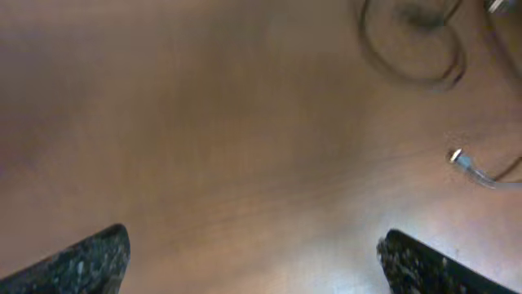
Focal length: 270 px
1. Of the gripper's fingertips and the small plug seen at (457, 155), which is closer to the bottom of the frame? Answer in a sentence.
The gripper's fingertips are nearer the bottom of the frame than the small plug seen at (457, 155).
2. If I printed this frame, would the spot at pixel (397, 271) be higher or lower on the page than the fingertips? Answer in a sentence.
In the frame, the spot at pixel (397, 271) appears lower than the fingertips.
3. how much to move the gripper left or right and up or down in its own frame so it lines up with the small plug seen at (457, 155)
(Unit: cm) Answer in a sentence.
Go 28.4 centimetres to the right and 10.6 centimetres down.
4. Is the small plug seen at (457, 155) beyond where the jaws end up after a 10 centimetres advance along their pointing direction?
Yes.
